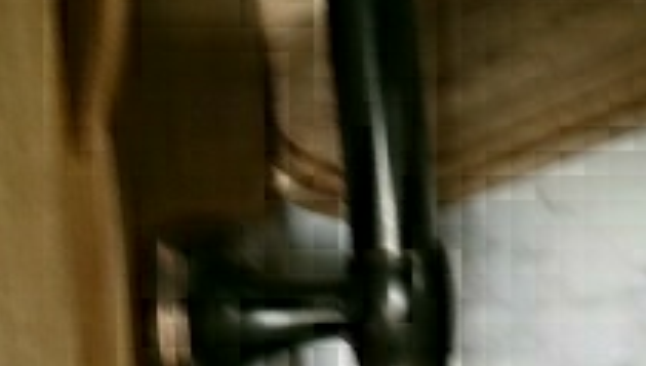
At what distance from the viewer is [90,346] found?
216 millimetres

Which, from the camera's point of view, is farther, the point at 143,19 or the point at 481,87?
the point at 481,87

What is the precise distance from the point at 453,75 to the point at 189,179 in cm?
9.0

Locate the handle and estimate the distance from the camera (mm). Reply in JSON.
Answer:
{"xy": [376, 90], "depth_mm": 227}

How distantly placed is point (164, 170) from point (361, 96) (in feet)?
0.166

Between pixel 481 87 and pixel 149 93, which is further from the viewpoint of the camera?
pixel 481 87

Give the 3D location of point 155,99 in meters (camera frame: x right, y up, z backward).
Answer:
(-0.040, 0.020, -0.236)

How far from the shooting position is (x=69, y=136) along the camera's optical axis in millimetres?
215

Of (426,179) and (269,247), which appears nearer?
(426,179)

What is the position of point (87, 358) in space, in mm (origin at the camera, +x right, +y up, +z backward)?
(-50, -37, -216)

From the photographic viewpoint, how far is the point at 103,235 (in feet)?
0.701

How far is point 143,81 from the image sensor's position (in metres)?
0.231

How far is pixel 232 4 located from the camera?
285 mm

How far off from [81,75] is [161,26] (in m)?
0.033

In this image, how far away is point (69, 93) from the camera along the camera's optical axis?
0.216 meters

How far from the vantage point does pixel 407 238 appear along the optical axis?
0.225 metres

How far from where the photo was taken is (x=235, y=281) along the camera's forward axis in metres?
0.234

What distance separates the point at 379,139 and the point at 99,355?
7.7 centimetres
